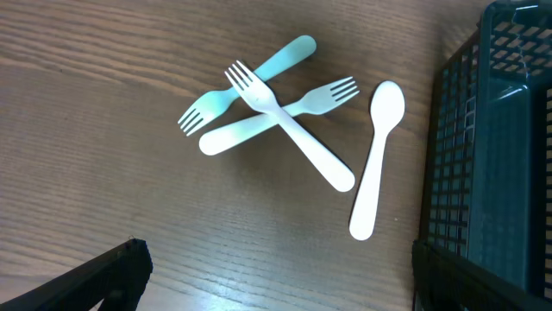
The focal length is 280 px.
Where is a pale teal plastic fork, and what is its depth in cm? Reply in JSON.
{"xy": [213, 103], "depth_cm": 26.8}
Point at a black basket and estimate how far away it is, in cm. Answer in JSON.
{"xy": [509, 207], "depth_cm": 26.7}
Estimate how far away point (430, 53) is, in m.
0.29
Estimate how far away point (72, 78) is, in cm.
27.5
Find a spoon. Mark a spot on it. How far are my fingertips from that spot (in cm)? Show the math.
Where the fingertips would meet: at (274, 255), depth ~ 9.5 cm
Spoon: at (388, 100), depth ~ 28.1 cm
Ahead = object depth - fingertip depth = 28.1 - 9.5 = 18.6 cm
Right of the fingertips ~ 11.2 cm
Down from the fingertips ~ -8.9 cm
Straight-line distance = sqrt(ahead**2 + right**2 + down**2) = sqrt(18.6**2 + 11.2**2 + (-8.9)**2) = 23.5 cm
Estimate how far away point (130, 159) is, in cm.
26.5
